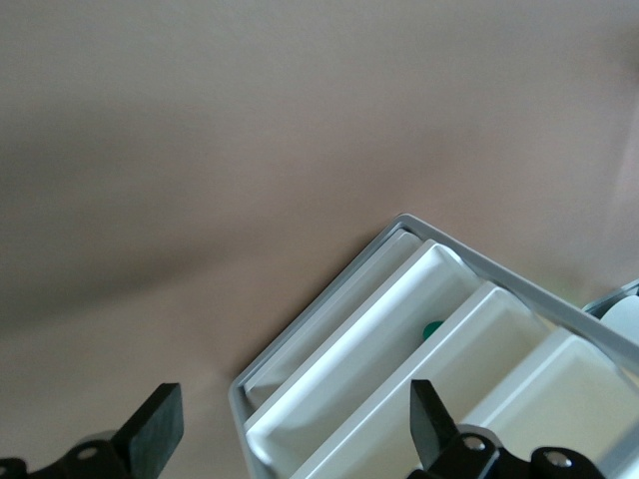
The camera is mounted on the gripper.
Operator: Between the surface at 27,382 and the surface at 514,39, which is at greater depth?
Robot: surface at 514,39
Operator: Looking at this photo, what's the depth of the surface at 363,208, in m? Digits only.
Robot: 0.416
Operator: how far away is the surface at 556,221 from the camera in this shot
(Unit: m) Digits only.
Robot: 0.566
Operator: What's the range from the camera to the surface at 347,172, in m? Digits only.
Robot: 0.389
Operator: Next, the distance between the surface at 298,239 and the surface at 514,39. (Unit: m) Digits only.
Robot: 0.309
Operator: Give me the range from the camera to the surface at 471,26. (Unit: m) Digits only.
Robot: 0.376
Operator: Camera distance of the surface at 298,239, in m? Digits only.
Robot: 0.399
